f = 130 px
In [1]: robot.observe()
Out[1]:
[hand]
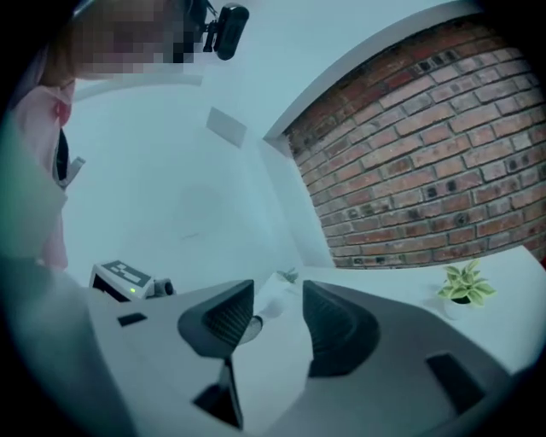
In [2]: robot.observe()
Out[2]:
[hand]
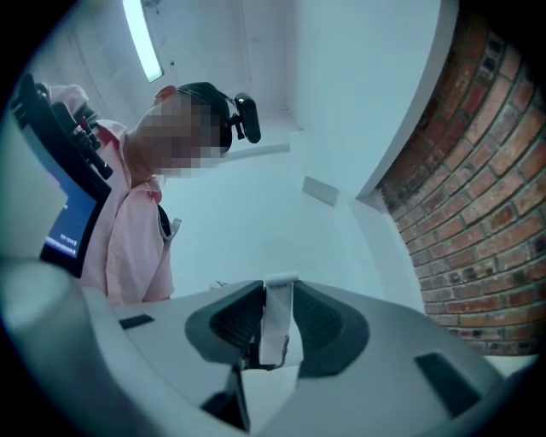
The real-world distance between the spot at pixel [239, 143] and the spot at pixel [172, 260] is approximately 42 in.
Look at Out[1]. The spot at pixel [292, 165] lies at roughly 26 in from the camera.
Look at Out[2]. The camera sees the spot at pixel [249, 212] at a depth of 30 in.
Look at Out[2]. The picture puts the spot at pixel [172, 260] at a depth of 25 in.
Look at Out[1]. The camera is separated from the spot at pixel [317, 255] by 24 in.
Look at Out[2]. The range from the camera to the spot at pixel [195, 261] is 25 in.
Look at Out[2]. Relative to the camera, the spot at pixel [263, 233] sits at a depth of 28 in.
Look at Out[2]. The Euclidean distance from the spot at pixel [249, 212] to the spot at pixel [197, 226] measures 14 in.
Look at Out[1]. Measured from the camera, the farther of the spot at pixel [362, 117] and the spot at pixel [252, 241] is the spot at pixel [252, 241].
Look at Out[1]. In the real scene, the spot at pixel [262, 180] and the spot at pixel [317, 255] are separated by 18 in, point to point.
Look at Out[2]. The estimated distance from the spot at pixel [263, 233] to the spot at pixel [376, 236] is 22 in.
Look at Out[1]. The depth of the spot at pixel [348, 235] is 22 in.
